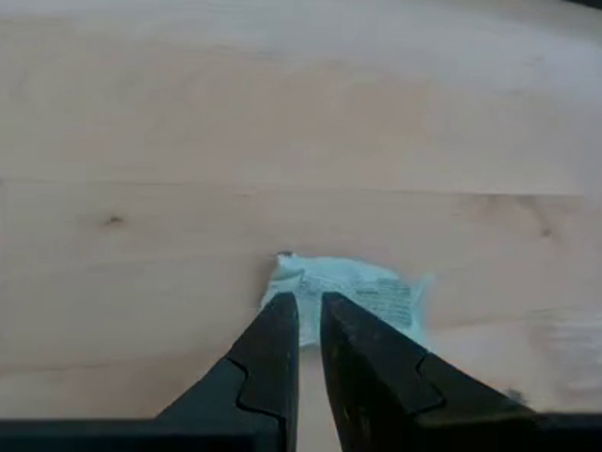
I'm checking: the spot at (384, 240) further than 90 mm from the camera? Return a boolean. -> true
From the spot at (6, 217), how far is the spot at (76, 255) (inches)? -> About 0.7 in.
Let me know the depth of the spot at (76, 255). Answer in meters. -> I'd estimate 0.116 m.
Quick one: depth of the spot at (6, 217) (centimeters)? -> 11.1 cm or so.
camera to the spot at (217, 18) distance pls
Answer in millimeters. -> Looks like 160 mm.
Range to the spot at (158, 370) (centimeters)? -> About 11.6 cm from the camera.
